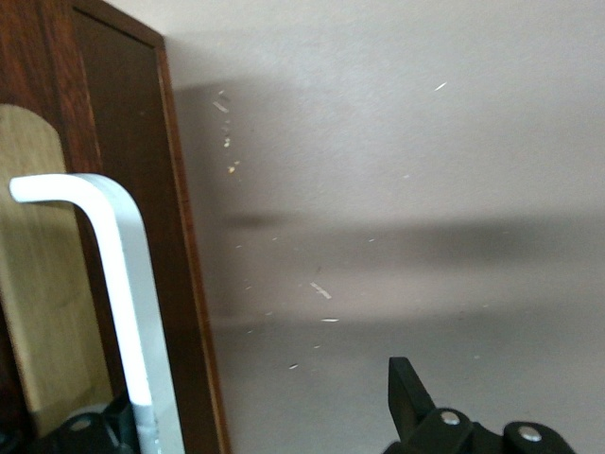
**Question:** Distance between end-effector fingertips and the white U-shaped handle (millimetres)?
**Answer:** 99

